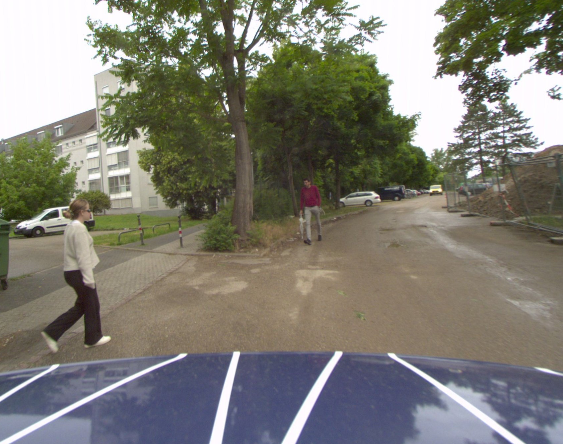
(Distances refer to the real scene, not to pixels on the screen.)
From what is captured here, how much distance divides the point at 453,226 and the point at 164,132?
10964 millimetres

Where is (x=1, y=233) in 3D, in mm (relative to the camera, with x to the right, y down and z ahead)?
(-5194, 238, 4883)

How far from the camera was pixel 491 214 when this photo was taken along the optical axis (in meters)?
14.8

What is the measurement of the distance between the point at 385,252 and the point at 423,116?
1784cm

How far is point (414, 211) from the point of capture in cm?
1977

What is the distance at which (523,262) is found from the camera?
270 inches

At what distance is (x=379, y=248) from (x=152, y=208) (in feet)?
113

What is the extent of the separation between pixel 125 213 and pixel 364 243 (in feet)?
117

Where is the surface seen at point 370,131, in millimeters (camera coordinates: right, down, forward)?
(5636, -6023, 20691)

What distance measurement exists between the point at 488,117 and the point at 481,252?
66.2m

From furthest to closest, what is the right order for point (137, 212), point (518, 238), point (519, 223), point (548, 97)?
1. point (137, 212)
2. point (548, 97)
3. point (519, 223)
4. point (518, 238)

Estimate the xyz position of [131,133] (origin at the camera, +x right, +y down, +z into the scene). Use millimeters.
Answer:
(-4581, -2658, 8381)

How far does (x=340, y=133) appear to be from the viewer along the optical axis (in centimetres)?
1705

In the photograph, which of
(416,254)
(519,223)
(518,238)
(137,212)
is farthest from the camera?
(137,212)

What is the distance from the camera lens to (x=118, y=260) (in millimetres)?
8439

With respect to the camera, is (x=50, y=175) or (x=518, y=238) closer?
(x=518, y=238)

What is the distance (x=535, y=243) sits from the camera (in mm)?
8546

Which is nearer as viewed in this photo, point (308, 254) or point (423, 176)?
point (308, 254)

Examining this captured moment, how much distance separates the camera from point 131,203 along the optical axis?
3632cm

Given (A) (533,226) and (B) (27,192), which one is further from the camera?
(B) (27,192)

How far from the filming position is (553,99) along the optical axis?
12.0m

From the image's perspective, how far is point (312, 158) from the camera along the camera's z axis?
19489mm

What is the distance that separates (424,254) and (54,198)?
2924cm
